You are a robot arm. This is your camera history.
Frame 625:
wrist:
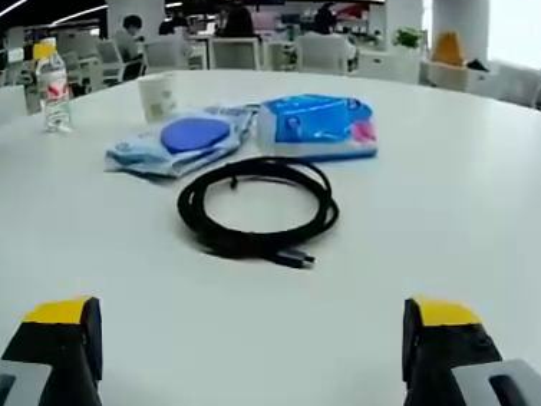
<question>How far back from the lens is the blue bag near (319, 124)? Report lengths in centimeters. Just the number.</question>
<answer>34.4</answer>
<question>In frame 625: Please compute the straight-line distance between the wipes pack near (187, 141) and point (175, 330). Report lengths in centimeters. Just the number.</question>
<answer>26.5</answer>
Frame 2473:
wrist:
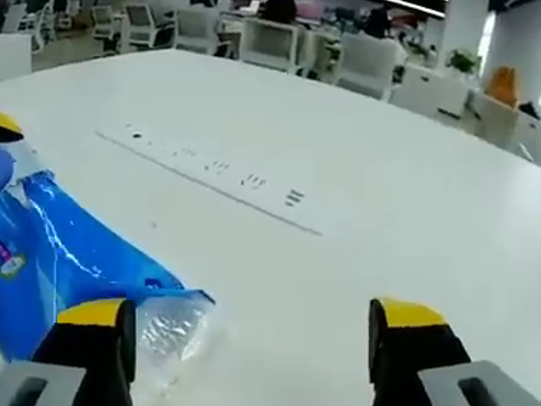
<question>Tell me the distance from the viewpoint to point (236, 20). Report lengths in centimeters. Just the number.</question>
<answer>250.7</answer>
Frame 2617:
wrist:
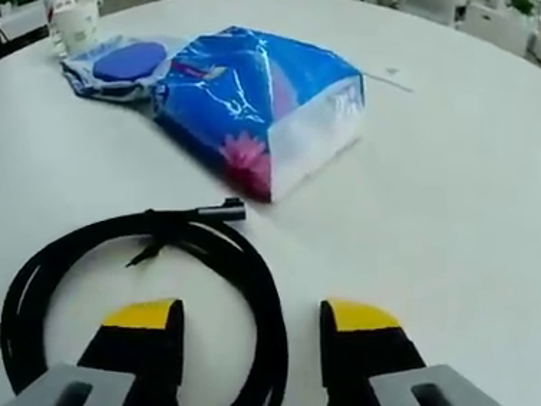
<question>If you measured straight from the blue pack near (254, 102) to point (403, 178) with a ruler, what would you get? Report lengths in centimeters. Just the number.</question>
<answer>11.5</answer>
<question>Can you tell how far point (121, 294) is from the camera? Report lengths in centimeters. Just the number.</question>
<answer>13.0</answer>
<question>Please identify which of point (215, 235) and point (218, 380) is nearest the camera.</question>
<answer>point (218, 380)</answer>
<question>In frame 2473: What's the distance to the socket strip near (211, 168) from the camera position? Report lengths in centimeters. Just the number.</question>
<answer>30.7</answer>
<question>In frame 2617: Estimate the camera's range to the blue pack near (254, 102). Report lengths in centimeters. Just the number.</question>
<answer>16.0</answer>
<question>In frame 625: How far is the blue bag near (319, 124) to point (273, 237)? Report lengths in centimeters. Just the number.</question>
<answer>18.4</answer>
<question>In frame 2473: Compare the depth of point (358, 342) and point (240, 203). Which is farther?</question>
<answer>point (240, 203)</answer>
